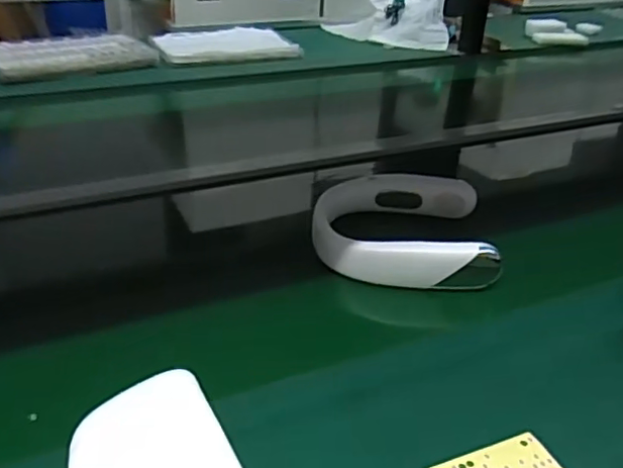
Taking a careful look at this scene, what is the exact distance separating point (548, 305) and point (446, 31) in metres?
1.133

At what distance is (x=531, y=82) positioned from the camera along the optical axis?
2256 millimetres

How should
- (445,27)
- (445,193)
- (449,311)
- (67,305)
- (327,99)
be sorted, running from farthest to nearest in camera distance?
(67,305) > (327,99) > (445,27) > (445,193) > (449,311)

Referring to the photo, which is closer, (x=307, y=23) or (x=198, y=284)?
(x=307, y=23)

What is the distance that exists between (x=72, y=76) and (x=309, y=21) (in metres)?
0.723

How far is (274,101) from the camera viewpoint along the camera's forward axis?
1792 mm

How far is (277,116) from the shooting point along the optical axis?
183.5 cm

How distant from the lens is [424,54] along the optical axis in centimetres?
155.4

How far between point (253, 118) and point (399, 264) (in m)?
1.248

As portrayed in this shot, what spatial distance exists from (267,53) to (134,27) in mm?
971

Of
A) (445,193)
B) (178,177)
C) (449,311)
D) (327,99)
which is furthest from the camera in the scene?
(327,99)

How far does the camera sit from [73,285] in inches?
86.16

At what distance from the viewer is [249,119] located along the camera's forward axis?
1.801 meters

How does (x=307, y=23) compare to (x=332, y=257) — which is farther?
(x=307, y=23)

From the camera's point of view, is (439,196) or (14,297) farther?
(14,297)

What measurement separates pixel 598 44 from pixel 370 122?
2.218ft

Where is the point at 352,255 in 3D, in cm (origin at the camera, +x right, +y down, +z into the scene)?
(4.5, 2.3, 65.1)

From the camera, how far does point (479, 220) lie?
2.069m

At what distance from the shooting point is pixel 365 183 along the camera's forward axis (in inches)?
30.79

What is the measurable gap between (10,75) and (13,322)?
52.02 inches

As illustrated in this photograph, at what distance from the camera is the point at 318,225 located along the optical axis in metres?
0.695

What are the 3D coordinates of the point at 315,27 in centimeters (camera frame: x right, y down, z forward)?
(1.1, -57.2, 169.6)

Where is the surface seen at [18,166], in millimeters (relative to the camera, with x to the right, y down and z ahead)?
(-728, -168, 1485)
